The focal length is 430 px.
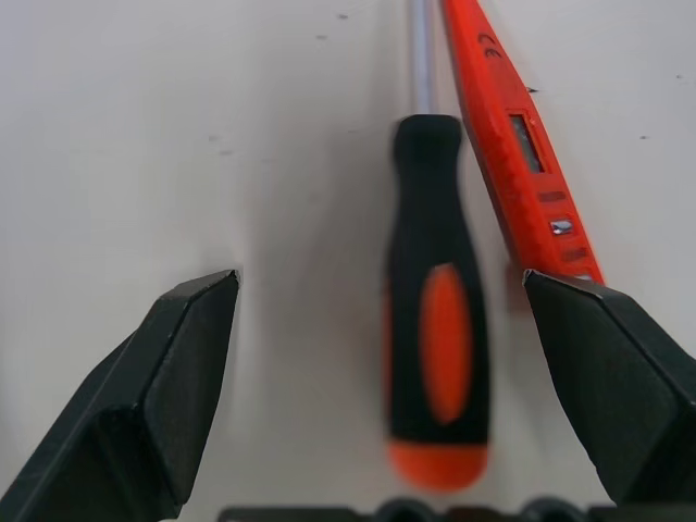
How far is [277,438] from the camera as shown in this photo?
96 mm

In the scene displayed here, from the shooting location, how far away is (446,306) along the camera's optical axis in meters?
0.09

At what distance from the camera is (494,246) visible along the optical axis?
0.11 metres

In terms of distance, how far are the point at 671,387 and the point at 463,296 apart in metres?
0.04

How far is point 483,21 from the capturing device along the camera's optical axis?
11.9 cm

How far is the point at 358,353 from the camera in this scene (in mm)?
101

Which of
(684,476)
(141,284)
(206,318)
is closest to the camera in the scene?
(684,476)

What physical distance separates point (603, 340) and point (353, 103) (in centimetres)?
8.2

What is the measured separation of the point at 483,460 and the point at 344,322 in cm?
4.3

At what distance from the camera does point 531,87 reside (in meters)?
0.12

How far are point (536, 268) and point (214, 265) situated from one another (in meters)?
0.08

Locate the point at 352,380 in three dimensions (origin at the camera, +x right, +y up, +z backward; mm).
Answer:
(2, -26, -99)

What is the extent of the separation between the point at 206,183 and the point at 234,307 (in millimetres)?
33

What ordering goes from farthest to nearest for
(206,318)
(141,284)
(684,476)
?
(141,284) > (206,318) > (684,476)

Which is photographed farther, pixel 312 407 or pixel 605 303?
pixel 312 407

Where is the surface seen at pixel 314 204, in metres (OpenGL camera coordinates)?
(-0.008, 0.016, -0.109)

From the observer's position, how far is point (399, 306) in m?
0.10

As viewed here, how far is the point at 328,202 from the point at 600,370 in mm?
69

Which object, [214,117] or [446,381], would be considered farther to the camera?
[214,117]

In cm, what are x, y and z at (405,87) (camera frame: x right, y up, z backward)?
(1.6, 4.9, -11.6)

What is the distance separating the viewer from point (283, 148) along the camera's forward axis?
0.369ft

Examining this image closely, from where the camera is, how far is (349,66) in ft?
0.38

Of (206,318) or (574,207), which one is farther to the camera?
(574,207)
